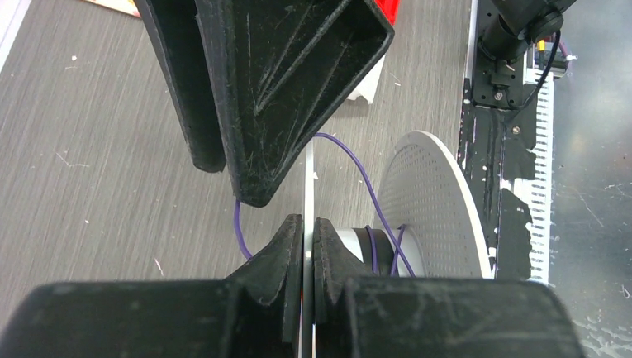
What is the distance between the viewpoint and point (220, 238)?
0.478 meters

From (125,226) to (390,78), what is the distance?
0.432 meters

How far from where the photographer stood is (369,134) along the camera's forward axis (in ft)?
1.683

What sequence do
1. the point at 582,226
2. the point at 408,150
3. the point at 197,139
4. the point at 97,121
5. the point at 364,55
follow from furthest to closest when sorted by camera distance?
the point at 97,121 → the point at 582,226 → the point at 408,150 → the point at 197,139 → the point at 364,55

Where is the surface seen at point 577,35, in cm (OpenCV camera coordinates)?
(40.2, -22.0, 54.7)

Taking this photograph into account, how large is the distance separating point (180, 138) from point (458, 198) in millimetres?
449

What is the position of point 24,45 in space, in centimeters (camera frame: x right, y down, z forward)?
(-46.3, -21.2, 55.5)

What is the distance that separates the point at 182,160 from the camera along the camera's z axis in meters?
0.505

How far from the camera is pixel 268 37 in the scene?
4.40 inches

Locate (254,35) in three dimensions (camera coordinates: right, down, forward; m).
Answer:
(-0.019, -0.044, 0.109)

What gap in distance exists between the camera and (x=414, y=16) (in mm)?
560

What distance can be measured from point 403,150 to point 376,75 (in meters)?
0.304

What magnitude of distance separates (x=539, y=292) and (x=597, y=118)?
62.3 cm

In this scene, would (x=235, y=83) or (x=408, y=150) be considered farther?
(x=408, y=150)

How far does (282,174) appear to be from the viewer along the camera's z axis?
13.3 cm

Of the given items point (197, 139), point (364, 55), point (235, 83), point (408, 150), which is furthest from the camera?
point (408, 150)

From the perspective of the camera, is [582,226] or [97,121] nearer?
[582,226]

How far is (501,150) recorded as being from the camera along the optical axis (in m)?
0.502

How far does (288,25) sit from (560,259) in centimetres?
50.4

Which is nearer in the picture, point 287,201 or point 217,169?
point 217,169

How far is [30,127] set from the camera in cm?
52.1

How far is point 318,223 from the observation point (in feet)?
0.435

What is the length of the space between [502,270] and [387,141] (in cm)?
22.7
